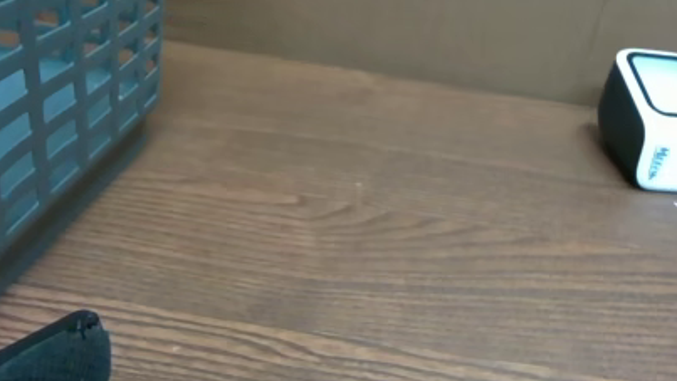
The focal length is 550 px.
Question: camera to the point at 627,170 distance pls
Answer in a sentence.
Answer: The range from the camera to the point at 627,170 is 46.4 centimetres.

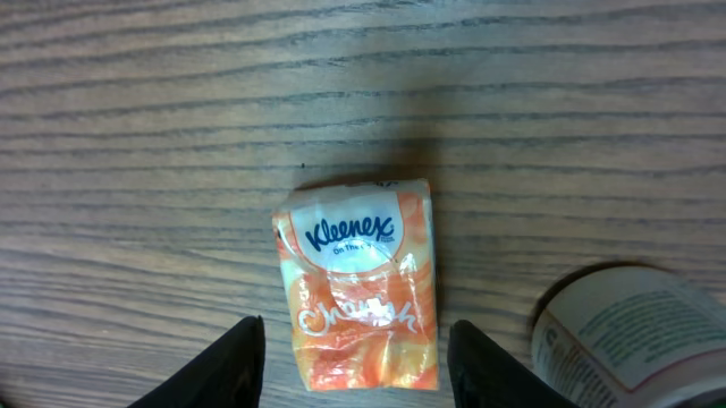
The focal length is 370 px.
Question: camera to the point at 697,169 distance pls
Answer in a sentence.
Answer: The range from the camera to the point at 697,169 is 12.5 centimetres.

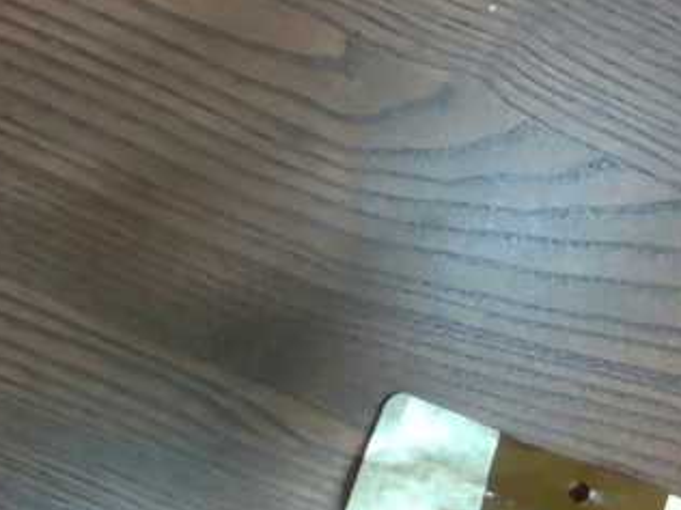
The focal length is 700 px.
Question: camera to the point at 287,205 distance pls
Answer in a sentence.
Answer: The range from the camera to the point at 287,205 is 24.4 centimetres.

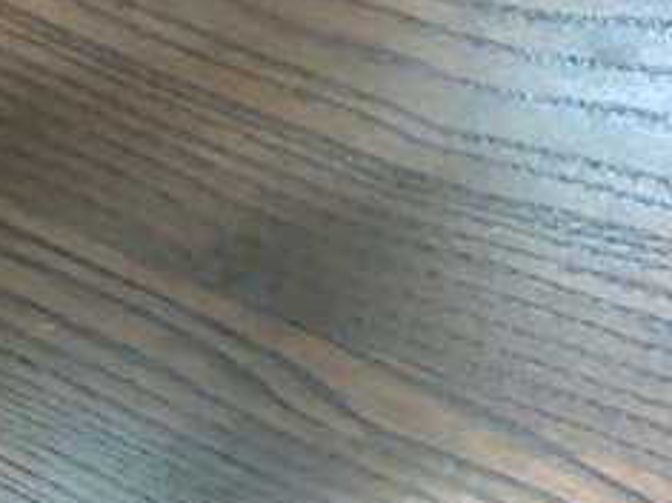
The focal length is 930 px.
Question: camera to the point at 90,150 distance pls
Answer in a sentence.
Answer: The range from the camera to the point at 90,150 is 19.6 centimetres.

